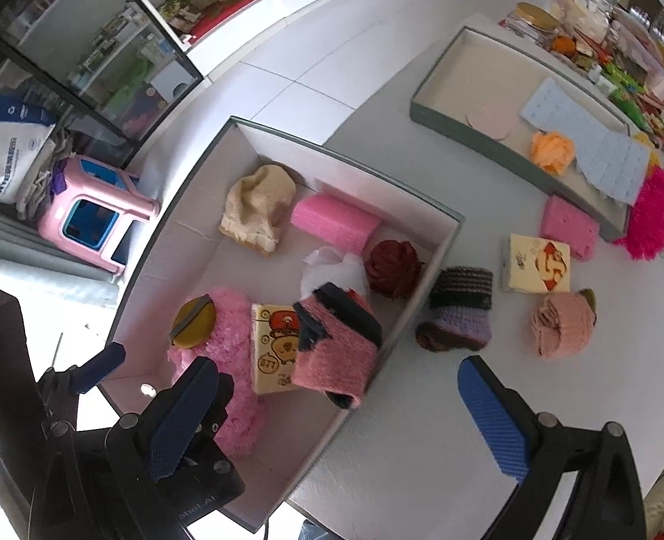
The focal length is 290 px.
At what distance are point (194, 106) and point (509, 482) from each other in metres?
1.593

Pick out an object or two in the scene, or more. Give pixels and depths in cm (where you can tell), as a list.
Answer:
- yellow card box (538,265): 21.3 cm
- striped knit (461,314): 19.9 cm
- red rose (393,267): 21.9 cm
- magenta pompom (657,216)
- pink stool (95,213): 101.2 cm
- rolled pink cloth (564,328): 17.5 cm

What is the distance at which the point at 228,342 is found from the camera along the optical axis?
21.7 cm

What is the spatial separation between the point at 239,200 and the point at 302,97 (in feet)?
3.132

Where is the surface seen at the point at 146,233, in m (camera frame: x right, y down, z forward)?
(-0.765, -0.156, 1.002)

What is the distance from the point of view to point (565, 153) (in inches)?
8.13

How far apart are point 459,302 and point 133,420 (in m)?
0.210

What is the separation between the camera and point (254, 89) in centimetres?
103.6

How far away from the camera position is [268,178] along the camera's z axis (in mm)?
252

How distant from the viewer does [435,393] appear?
23.0 cm

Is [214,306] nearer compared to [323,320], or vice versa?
[323,320]

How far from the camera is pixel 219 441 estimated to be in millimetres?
199

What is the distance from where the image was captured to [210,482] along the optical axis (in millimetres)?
88

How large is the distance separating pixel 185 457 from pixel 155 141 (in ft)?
4.825

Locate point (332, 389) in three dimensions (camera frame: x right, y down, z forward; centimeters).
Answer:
(0.0, 6.3, 14.4)

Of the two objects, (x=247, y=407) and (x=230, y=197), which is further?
(x=230, y=197)

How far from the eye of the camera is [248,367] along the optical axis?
0.220 meters

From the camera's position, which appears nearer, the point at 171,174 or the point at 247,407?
the point at 247,407
